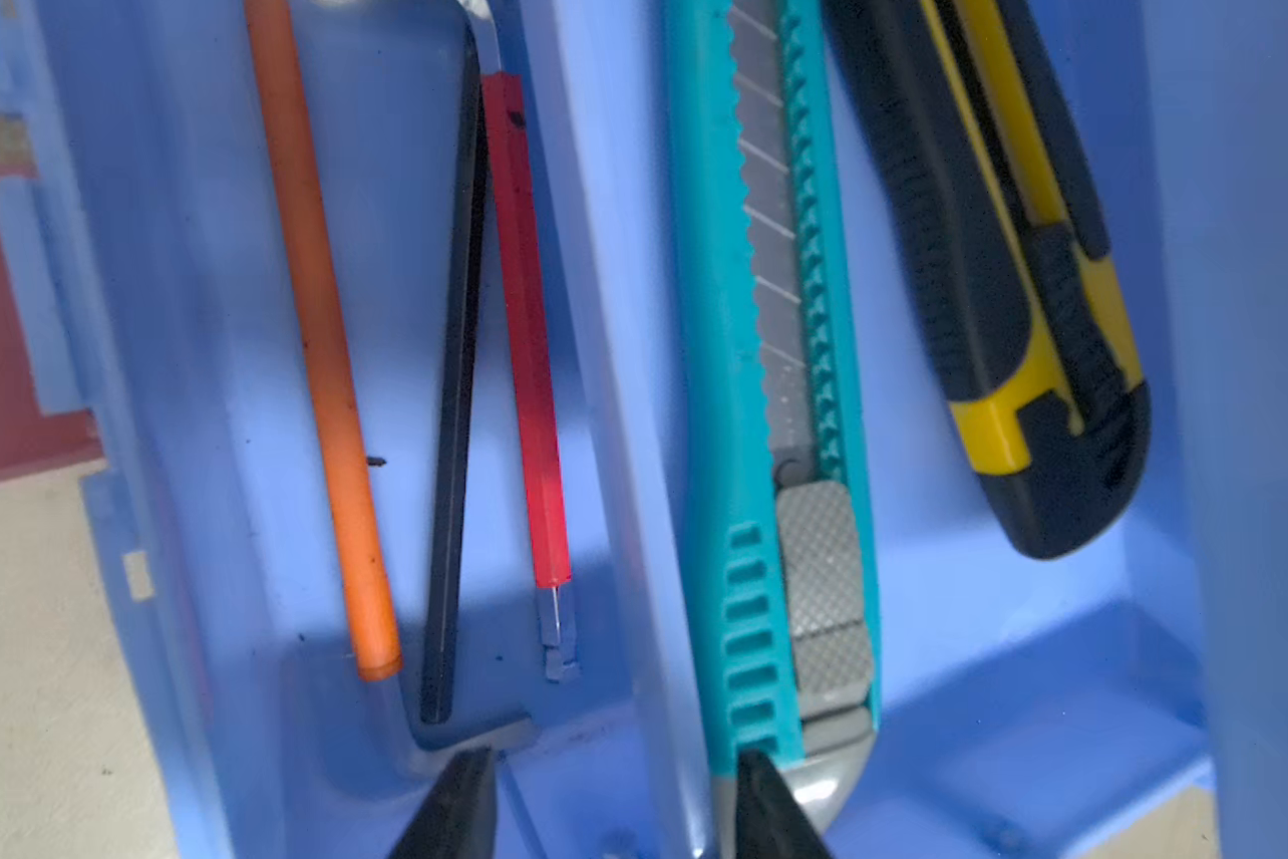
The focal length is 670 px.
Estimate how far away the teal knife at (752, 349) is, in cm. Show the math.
True size: about 3.0 cm
Edges: (683, 355), (855, 342)
Apparent size = sqrt((855 - 683)^2 + (355 - 342)^2) = 172 px
Distance = focal length * true size / apparent size = 670 * 3.0 / 172 = 11.7 cm
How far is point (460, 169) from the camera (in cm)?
16.8
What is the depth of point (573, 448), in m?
0.180
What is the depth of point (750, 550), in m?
0.112
